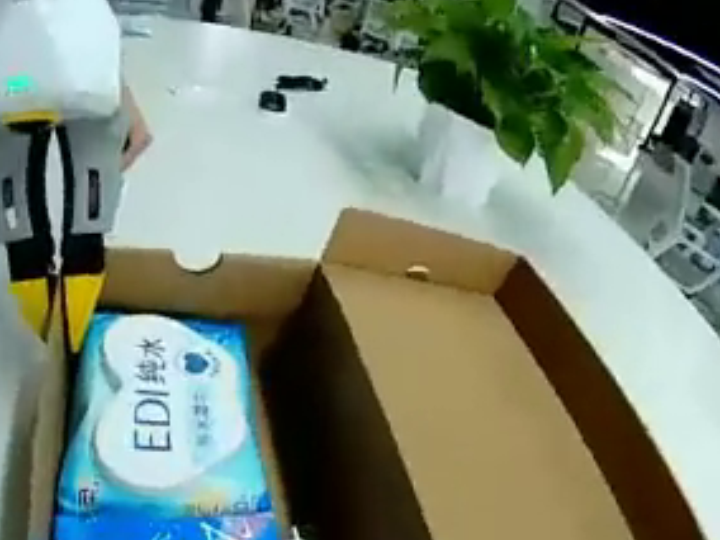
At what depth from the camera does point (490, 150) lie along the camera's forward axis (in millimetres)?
743

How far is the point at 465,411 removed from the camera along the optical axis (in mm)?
272

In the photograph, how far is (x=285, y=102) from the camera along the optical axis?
906mm

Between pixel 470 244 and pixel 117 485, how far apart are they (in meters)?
0.28

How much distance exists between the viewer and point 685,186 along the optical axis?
235.5cm

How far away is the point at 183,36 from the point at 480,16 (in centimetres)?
95.3

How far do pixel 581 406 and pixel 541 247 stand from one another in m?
0.51

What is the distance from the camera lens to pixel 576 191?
120.1cm

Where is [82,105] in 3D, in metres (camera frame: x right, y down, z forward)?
(-0.105, -0.070, 0.185)

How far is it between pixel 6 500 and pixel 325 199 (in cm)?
49.7

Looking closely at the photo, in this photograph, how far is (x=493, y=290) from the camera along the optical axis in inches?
15.74

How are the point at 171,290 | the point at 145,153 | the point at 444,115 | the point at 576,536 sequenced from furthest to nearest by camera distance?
1. the point at 444,115
2. the point at 145,153
3. the point at 171,290
4. the point at 576,536

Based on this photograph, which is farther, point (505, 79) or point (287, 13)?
point (287, 13)

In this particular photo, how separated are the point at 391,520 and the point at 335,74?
127.8 centimetres

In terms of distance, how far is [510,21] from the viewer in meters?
0.65

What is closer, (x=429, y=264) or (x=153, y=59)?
(x=429, y=264)

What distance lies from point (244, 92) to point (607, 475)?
878 millimetres

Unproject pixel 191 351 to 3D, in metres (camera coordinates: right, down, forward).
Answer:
(-0.090, 0.043, 0.273)

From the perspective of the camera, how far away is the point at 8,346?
302mm

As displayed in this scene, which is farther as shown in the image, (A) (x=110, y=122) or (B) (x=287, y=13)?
(B) (x=287, y=13)

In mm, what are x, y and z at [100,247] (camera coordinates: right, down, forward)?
(-132, -15, 253)

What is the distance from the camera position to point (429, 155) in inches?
30.89

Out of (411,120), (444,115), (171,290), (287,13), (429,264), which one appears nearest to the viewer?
(171,290)
